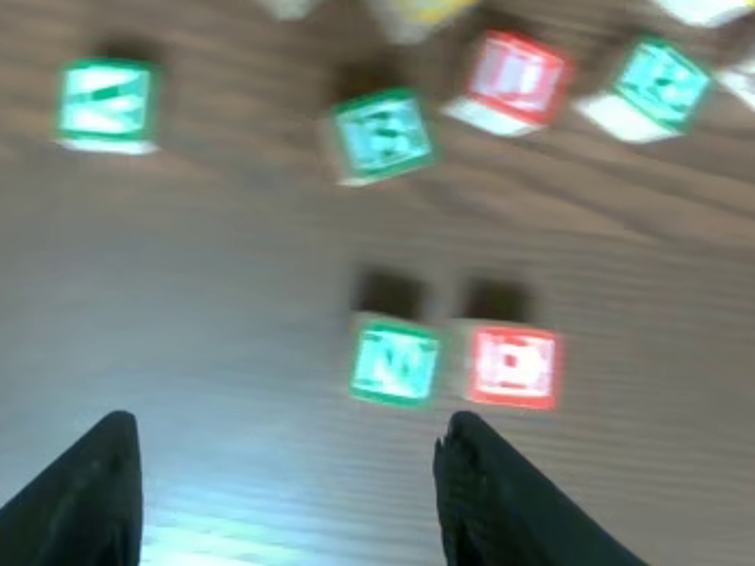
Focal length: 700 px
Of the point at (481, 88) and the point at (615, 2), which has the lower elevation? the point at (615, 2)
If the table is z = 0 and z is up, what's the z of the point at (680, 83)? 2.9 cm
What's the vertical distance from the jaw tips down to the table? 19.5 cm
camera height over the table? 29.1 cm
